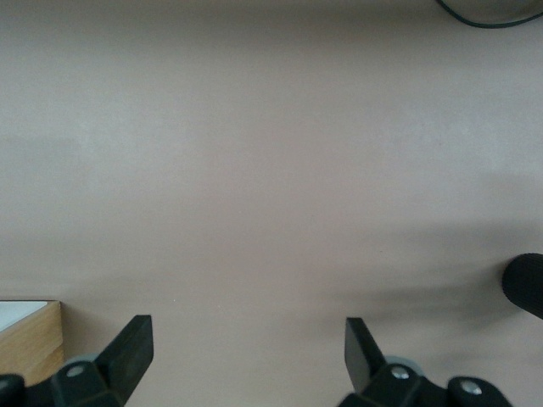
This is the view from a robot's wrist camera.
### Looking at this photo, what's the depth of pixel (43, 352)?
Pixel (43, 352) sits about 20.0 inches away.

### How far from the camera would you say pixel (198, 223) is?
The camera is 21.1 inches from pixel (198, 223).

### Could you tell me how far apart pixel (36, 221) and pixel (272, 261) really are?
Around 15.6 inches, point to point.

